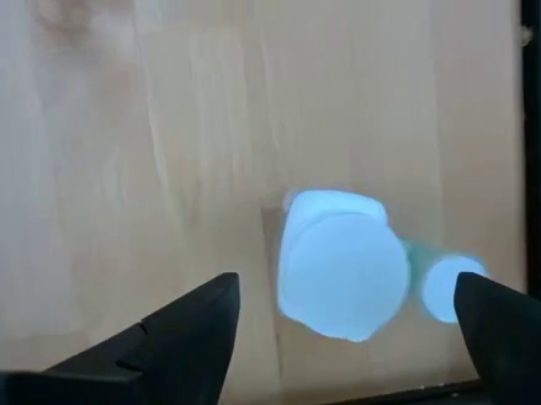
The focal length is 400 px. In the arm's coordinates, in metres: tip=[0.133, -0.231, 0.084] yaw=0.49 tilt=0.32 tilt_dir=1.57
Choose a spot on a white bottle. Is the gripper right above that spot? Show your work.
White bottle: at (340, 266)
Spot straight below the gripper: (337, 285)
Offset right in the picture ≈ 0.001 m
Offset up in the picture ≈ 0.006 m
Picture right, in the arm's axes = (cos(yaw), sin(yaw)) = (cos(0.49), sin(0.49)) = (0.882, 0.471)
Picture up, in the arm's axes = (-sin(yaw), cos(yaw)) = (-0.471, 0.882)
Move = offset right · picture right + offset up · picture up = 0.001 · (0.882, 0.471) + 0.006 · (-0.471, 0.882) = (-0.002, 0.006) m
Goal = tip + move = (0.133, -0.231) + (-0.002, 0.006) = (0.131, -0.225) m
Distance to move = √((-0.002)² + 0.006²) = 0.006 m
Lined up (within 0.02 m)? 0.006 < 0.02, so yes
